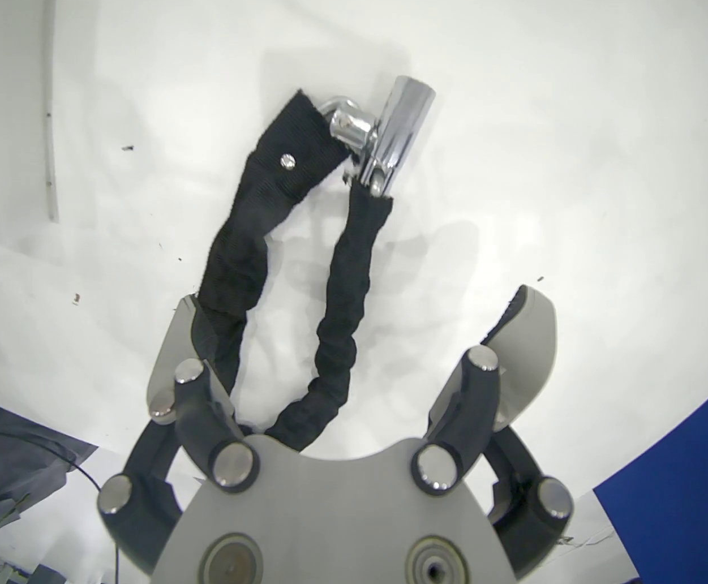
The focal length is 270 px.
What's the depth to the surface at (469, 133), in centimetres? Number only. 12
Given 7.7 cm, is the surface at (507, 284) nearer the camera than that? No.
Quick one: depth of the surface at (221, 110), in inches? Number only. 5
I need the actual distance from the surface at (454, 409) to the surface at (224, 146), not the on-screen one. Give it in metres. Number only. 0.15
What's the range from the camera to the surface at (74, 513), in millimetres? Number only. 1664
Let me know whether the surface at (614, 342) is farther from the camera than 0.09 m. Yes.
